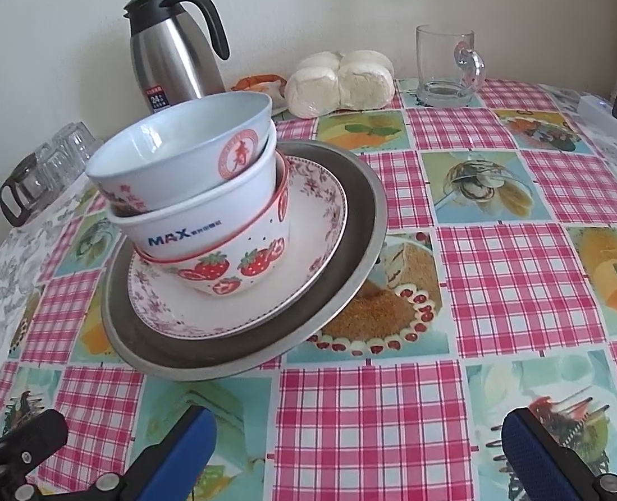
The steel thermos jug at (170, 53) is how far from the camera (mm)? Roughly 417mm.
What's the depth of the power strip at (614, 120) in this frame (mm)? It's roughly 328mm from the lens.
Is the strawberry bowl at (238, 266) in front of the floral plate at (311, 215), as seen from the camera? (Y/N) Y.
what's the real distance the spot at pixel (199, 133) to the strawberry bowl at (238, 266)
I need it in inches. They're about 3.9in apart.
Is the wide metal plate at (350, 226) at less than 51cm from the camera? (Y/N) Y.
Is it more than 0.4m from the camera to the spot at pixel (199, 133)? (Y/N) N.
